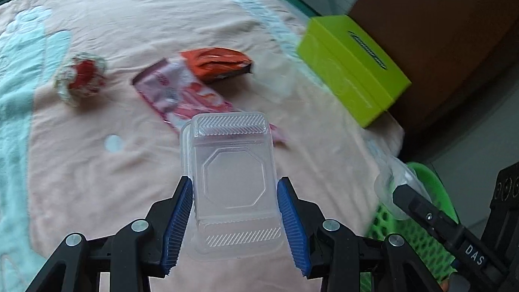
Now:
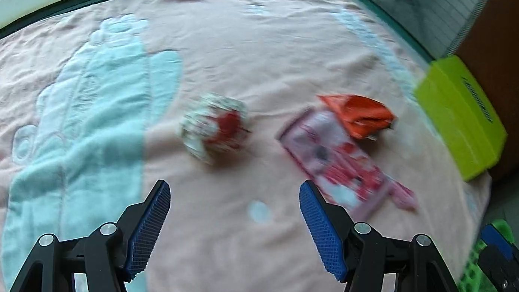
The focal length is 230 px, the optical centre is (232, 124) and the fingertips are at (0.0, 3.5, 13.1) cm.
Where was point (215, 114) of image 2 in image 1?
[75, 63]
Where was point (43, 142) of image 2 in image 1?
out of view
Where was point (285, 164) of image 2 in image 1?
[140, 106]
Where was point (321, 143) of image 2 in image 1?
[169, 85]
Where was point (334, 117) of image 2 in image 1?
[184, 64]
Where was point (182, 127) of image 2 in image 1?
[55, 79]
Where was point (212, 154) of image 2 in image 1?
[76, 98]
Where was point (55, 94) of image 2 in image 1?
out of view
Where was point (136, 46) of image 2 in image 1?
[39, 30]
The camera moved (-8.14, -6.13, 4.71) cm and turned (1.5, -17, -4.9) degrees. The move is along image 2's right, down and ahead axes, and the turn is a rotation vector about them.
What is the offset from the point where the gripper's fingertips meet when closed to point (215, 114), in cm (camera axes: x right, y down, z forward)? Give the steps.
Same point in image 1: (75, 63)
Lens distortion: too large to triangulate
Estimated depth ~ 18.8 cm
Right of the camera = (x - centre x) * depth / focal length = (215 - 232) * 18.8 / 230 = -1.4 cm
Down from the camera = (y - centre y) * depth / focal length = (114 - 124) * 18.8 / 230 = -0.8 cm
Offset = (right, down, depth) - fingertips = (-1.4, -0.8, 18.8) - (0.0, 3.5, 13.1) = (-1.4, -4.3, 5.7) cm
Between the fingers? no
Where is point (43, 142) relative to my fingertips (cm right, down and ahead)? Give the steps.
Same point in image 1: out of view, so can't triangulate
Estimated depth ~ 19.6 cm
Right of the camera ~ -21.6 cm
Down from the camera ~ 2.0 cm
Offset = (right, down, depth) - fingertips = (-21.6, 2.0, 19.6) - (0.0, 3.5, 13.1) = (-21.6, -1.5, 6.5) cm
Between the fingers? no
